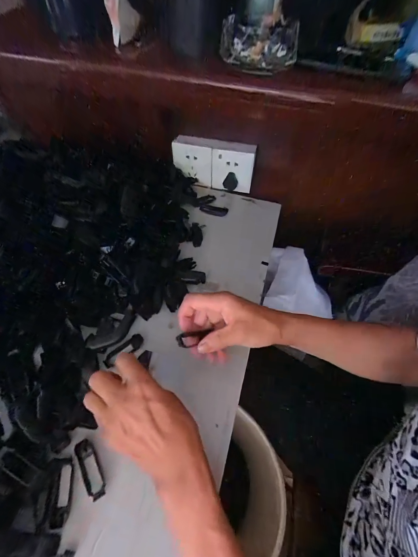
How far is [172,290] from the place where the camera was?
0.41 metres

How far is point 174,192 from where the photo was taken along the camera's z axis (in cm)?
51.8

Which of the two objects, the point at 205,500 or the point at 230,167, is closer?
the point at 205,500

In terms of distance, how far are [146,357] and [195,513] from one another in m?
0.16

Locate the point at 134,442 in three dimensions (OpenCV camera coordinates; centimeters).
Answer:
(-6.6, 14.5, 23.6)

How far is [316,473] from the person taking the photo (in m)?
0.44

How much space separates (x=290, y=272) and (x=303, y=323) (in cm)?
25.8

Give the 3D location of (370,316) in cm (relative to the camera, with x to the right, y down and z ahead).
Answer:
(29.0, 6.9, 48.1)

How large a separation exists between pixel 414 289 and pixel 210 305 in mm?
338

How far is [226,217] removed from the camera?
0.53 m

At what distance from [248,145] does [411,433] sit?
0.53 m

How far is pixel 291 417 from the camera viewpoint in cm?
49.6

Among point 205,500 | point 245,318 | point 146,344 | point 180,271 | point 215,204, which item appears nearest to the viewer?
point 205,500

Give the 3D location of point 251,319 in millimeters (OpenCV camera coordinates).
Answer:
(47, 45, 293)

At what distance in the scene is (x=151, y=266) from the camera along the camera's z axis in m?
0.41

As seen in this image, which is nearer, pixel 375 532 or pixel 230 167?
pixel 375 532

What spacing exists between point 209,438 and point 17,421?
8.03 inches

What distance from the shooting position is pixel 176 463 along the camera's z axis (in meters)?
0.23

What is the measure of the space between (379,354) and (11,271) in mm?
459

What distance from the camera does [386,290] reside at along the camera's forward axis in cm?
45.2

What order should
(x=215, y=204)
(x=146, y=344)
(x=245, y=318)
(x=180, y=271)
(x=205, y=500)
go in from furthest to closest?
(x=215, y=204) → (x=180, y=271) → (x=146, y=344) → (x=245, y=318) → (x=205, y=500)

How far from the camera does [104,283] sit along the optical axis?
0.38m

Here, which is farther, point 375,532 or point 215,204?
point 215,204
